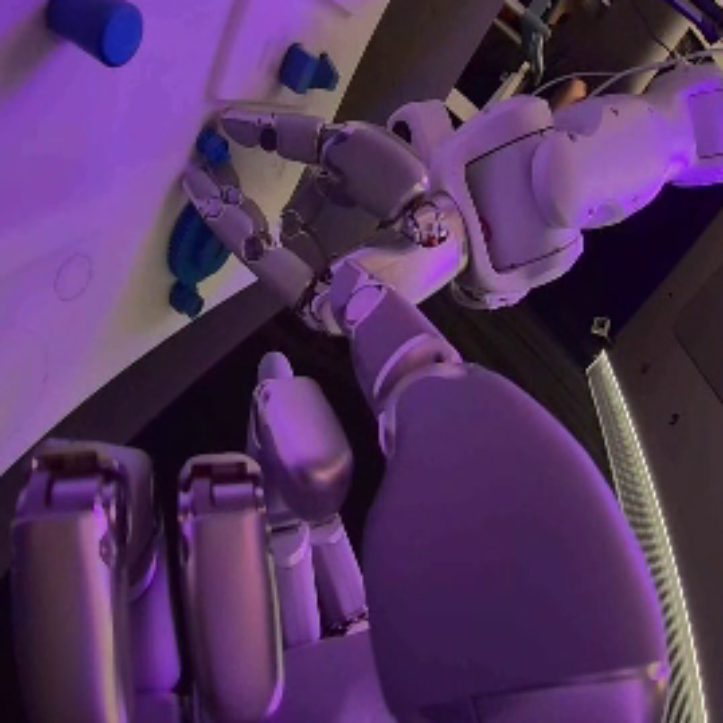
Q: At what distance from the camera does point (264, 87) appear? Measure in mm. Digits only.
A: 207
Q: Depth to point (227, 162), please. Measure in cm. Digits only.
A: 20.9
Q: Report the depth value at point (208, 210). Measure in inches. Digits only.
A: 7.8
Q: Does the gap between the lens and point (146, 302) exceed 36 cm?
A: No
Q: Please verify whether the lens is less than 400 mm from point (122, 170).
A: Yes
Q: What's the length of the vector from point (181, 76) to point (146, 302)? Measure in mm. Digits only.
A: 126
